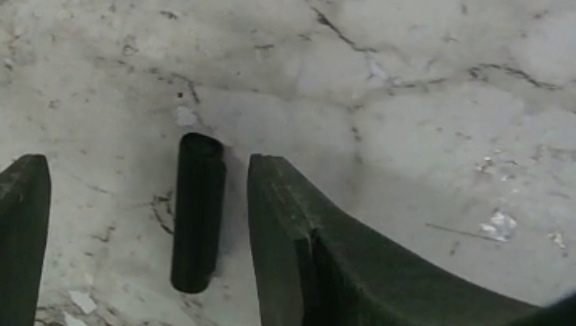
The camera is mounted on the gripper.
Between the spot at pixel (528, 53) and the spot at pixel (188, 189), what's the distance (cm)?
9

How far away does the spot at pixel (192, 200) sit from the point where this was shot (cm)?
18

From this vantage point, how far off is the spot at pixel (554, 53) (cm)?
17

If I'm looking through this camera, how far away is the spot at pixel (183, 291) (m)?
0.19

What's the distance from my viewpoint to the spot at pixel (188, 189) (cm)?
18

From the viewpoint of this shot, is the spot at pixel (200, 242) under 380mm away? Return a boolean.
True

